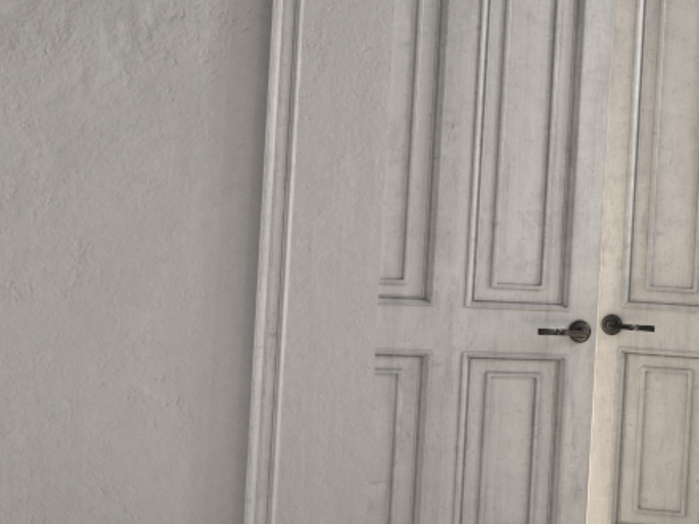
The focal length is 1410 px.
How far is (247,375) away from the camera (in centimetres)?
480

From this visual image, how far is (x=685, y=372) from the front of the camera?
17.3 feet

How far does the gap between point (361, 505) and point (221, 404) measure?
0.59m

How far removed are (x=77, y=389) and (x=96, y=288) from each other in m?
0.33

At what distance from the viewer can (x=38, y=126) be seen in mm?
4688

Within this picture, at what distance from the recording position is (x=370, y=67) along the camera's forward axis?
4798 mm

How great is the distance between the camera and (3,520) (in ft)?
15.5

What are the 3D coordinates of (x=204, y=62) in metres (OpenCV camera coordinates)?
(-0.48, -0.66, 4.74)

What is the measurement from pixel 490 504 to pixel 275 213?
4.15 ft

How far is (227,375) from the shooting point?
15.7ft

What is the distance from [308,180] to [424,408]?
88cm

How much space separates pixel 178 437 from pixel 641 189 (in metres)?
1.95

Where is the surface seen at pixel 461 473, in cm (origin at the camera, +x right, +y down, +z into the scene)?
(39, 74, 493)

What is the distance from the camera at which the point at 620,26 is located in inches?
209

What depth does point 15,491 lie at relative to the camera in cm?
473

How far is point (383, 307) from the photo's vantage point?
486 cm

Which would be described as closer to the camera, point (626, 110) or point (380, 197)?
point (380, 197)

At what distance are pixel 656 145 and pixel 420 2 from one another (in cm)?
113

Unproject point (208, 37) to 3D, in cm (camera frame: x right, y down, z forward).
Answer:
(-46, -75, 474)

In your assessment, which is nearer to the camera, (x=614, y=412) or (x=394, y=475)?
(x=394, y=475)
